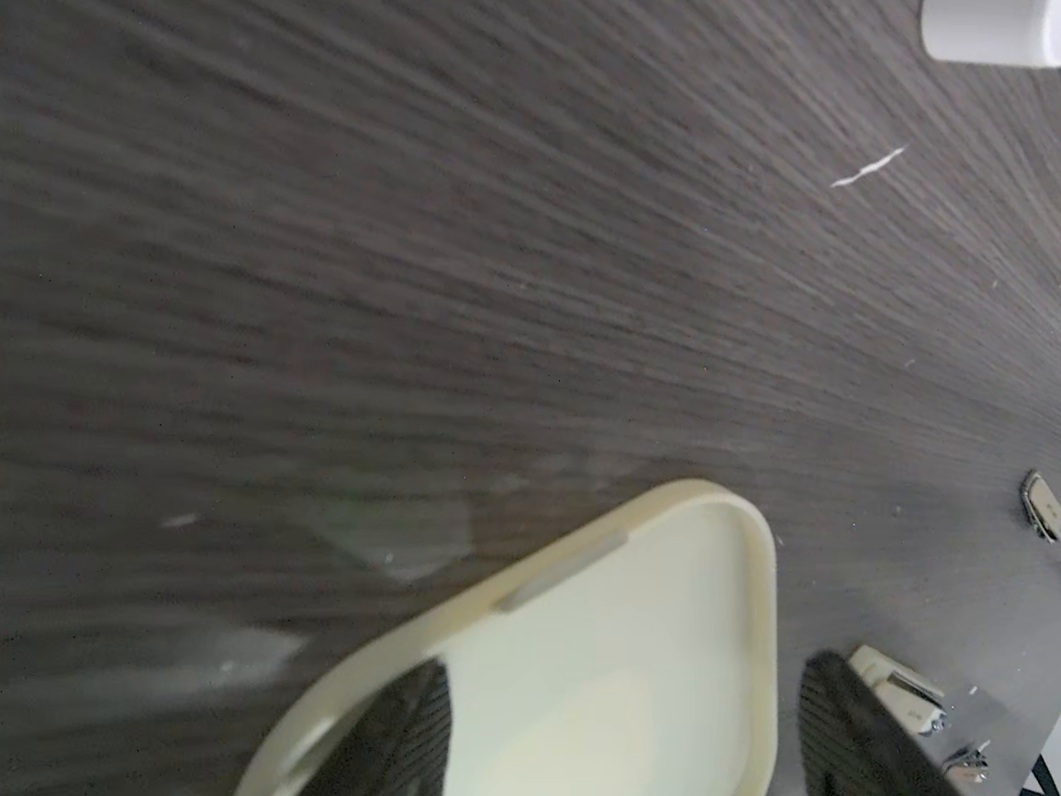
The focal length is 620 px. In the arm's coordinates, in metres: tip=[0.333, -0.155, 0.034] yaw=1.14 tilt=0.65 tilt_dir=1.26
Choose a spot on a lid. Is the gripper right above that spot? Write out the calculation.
Lid: at (602, 671)
Spot straight below the gripper: (557, 627)
Gap right in the image ≈ 0.009 m
Gap up in the image ≈ -0.015 m
Image right, in the arm's axes = (cos(yaw), sin(yaw)) = (cos(1.14), sin(1.14)) = (0.418, 0.909)
Image up, in the arm's axes = (-sin(yaw), cos(yaw)) = (-0.909, 0.418)
Move = gap right × image right + gap up × image up = 0.009 × (0.418, 0.909) + (-0.015) × (-0.909, 0.418) = (0.017, 0.002) m
Goal = tip + move = (0.333, -0.155) + (0.017, 0.002) = (0.350, -0.153) m
Distance to move = √(0.017² + 0.002²) = 0.017 m
Lined up (within 0.02 m)? 0.017 < 0.02, so yes
